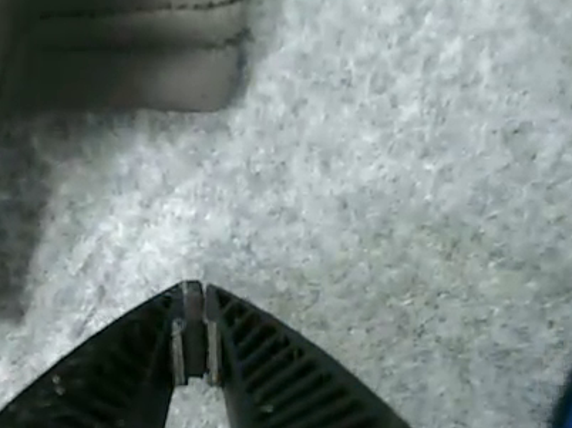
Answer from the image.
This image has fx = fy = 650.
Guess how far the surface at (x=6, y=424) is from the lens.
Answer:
87 mm
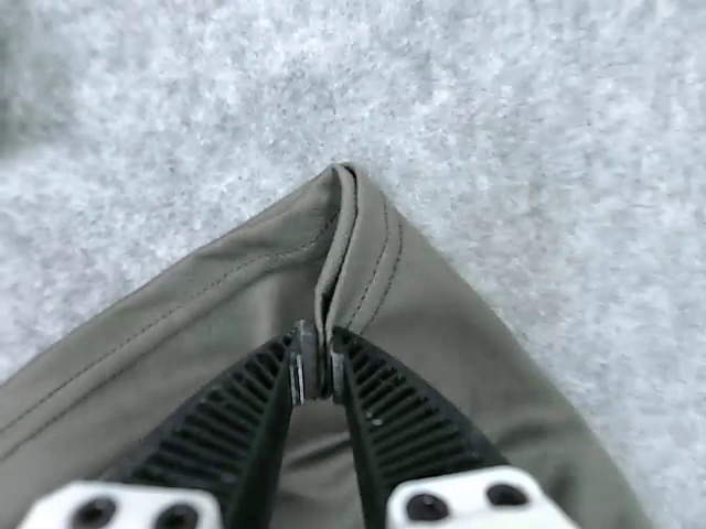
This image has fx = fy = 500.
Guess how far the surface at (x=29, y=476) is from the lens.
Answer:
145 mm
